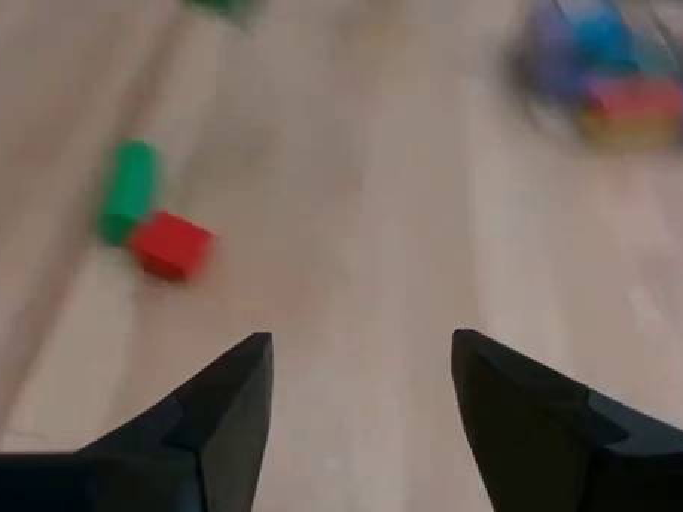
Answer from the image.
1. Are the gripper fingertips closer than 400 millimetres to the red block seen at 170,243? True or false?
true
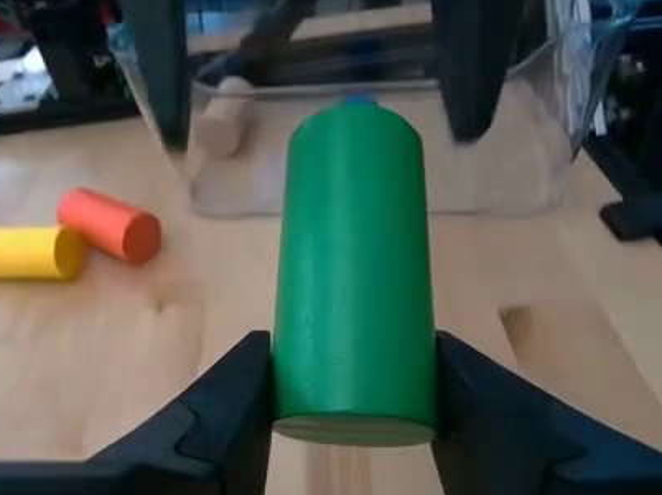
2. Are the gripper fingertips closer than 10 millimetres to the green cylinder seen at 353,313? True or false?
false
